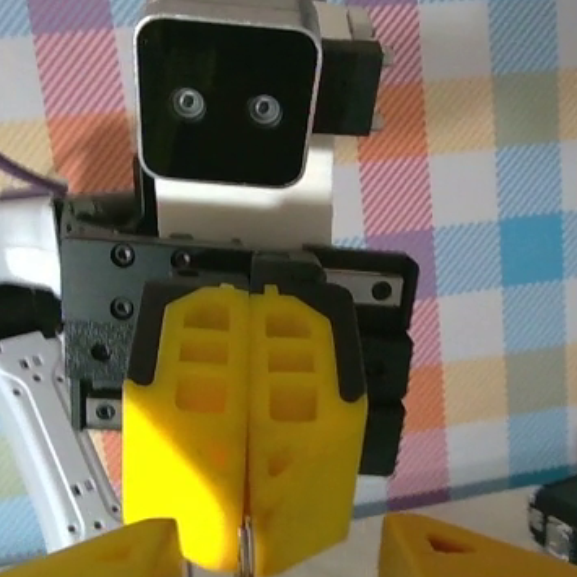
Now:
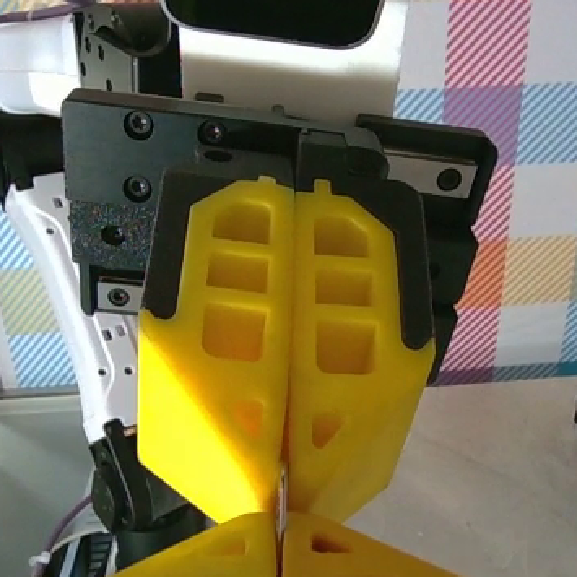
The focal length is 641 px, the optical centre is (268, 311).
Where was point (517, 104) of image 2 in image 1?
[430, 245]
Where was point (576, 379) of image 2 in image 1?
[525, 490]
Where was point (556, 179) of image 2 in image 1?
[475, 306]
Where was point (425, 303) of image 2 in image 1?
moved
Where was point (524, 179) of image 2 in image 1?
[447, 309]
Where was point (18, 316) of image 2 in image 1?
out of view
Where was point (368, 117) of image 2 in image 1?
moved
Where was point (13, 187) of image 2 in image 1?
out of view
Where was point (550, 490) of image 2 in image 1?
out of view
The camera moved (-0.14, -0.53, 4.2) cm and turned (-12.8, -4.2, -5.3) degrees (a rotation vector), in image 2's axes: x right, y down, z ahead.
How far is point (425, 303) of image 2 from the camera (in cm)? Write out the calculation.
Same point in image 1: it moved, so can't triangulate
Depth by eye ≈ 11.3 cm
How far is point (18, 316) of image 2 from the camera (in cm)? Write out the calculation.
Same point in image 1: out of view, so can't triangulate
Depth by eye ≈ 76.6 cm
